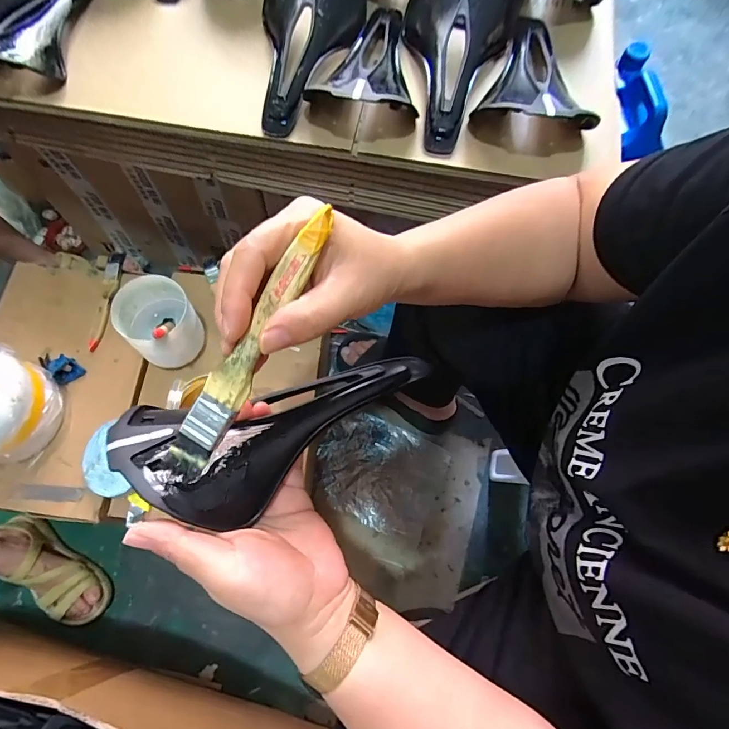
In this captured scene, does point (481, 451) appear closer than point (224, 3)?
No

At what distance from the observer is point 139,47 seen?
0.54 m

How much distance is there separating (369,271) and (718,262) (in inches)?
7.07

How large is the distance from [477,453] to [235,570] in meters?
0.66

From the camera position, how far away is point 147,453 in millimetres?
246

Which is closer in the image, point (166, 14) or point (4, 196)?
point (166, 14)

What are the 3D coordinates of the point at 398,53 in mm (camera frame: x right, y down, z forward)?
(38, -385, 543)

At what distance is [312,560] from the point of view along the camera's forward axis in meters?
0.25

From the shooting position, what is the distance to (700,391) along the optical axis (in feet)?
0.82

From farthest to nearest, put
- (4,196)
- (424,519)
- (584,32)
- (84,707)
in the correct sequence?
(4,196), (424,519), (584,32), (84,707)

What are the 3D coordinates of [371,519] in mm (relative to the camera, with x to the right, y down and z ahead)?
(8, 282, 739)

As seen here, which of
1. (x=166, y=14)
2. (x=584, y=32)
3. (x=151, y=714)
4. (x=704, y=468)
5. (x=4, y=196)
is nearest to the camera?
(x=704, y=468)

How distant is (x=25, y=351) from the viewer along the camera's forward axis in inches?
21.76

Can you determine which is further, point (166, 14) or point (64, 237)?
point (64, 237)

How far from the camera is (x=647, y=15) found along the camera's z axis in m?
1.28

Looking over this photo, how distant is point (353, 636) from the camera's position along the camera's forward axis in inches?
9.16

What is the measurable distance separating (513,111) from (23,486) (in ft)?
2.37

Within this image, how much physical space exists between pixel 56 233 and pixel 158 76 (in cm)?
51.7

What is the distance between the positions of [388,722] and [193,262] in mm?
877

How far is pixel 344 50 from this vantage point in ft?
1.79

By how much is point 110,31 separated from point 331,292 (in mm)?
587

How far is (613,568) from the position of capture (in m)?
0.26

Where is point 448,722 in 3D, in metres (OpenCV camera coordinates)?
(0.044, 0.194, 0.222)
